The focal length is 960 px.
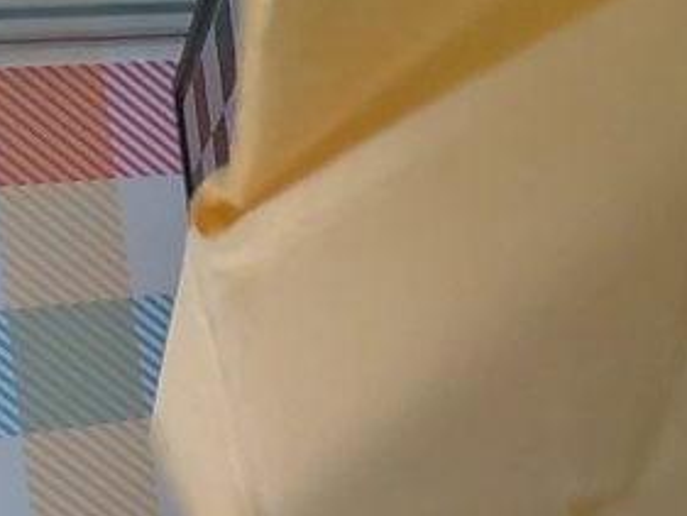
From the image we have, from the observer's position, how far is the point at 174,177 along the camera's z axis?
712 millimetres

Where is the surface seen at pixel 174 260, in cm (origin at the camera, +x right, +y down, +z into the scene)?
(-12.2, 0.3, 69.8)

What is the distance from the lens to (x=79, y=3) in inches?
27.27

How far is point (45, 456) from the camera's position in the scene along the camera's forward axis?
64.4cm

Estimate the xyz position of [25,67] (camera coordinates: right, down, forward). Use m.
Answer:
(-0.227, -0.135, 0.700)

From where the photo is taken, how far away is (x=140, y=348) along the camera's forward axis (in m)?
0.678

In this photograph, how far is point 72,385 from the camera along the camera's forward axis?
660mm

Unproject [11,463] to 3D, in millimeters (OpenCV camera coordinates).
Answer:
(-227, 140, 637)

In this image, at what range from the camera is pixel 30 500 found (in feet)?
2.084

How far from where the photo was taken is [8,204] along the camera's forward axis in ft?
2.217

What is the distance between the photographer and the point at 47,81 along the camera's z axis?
0.702 metres

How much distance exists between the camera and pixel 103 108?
0.709m
